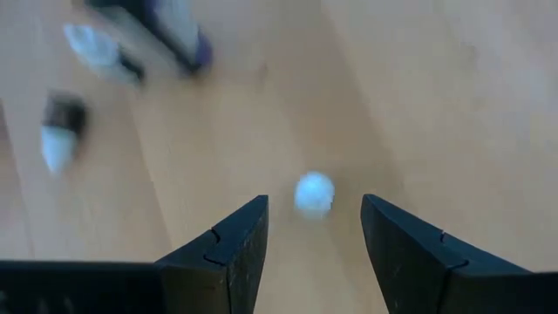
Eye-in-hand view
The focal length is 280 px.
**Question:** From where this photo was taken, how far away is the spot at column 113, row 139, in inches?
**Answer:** 7.2 in.

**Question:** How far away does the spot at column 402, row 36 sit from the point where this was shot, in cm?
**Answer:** 16.5 cm.

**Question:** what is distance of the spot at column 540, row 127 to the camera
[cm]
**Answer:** 14.9 cm.

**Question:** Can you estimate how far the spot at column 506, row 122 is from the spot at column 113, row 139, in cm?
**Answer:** 23.2 cm.

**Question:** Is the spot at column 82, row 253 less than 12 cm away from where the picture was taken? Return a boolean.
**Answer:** False

